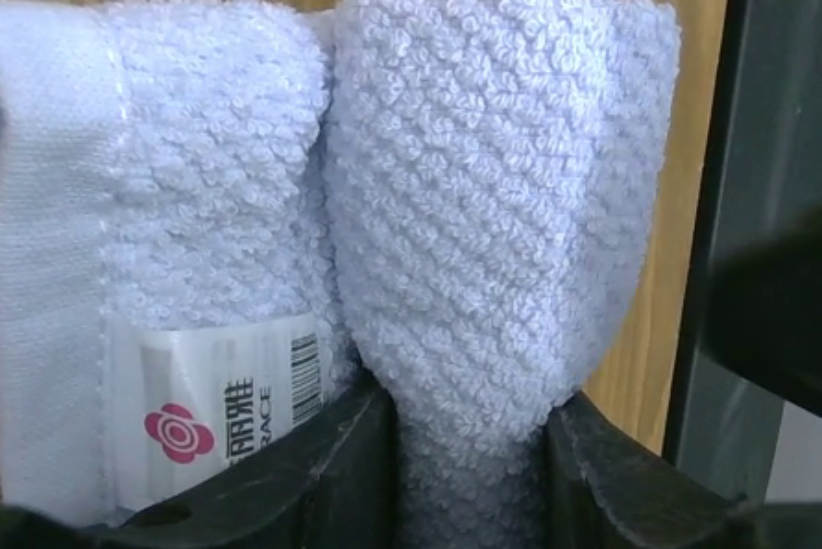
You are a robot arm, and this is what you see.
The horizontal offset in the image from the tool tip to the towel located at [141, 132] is 0.04 metres left.
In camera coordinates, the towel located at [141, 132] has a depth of 0.09 metres.
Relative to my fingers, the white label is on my left.
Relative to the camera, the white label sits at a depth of 0.11 metres.
